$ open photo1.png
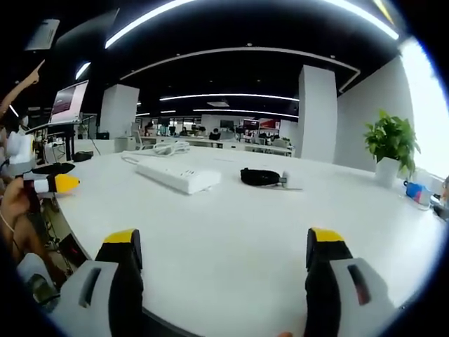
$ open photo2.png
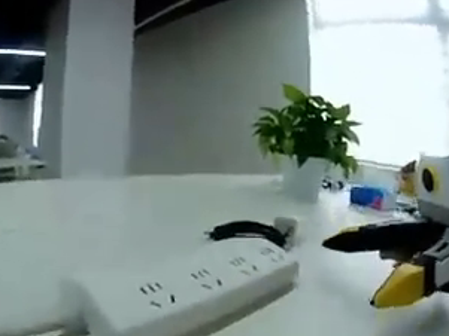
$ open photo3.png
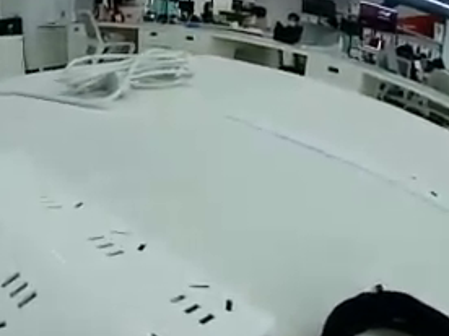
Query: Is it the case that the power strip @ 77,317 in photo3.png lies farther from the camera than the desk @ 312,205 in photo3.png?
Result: No.
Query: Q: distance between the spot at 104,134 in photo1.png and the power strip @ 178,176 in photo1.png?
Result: 188.3 in.
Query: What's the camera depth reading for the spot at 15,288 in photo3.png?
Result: 4.3 in.
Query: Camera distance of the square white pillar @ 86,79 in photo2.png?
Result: 103.6 in.
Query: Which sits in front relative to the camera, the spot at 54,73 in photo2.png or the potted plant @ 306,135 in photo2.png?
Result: The potted plant @ 306,135 in photo2.png.
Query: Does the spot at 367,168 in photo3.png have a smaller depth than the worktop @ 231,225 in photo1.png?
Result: No.
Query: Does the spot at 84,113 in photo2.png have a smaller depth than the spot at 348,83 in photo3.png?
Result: No.
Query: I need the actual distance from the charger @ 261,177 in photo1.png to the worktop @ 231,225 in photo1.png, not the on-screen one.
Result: 6.4 in.
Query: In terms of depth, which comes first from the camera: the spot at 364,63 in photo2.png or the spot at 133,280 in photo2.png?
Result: The spot at 133,280 in photo2.png.
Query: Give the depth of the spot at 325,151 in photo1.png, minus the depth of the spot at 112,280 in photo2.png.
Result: 84.7 in.
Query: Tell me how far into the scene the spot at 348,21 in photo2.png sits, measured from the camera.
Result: 79.9 in.
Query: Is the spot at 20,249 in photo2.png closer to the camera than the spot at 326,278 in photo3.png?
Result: No.
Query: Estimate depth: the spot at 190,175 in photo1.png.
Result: 9.7 in.
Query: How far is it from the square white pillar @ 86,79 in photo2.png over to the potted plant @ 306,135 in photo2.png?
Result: 91.6 in.
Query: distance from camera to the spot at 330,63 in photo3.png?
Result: 89.8 in.
